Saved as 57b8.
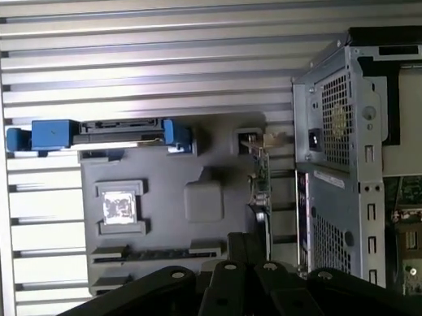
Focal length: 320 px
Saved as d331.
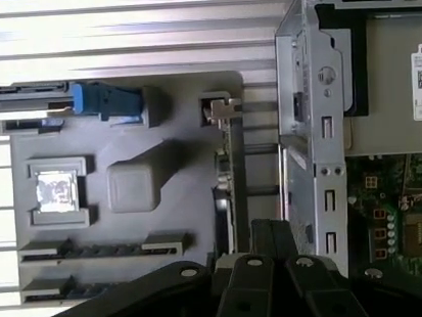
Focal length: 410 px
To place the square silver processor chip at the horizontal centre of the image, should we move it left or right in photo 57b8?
right
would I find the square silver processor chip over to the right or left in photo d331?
left
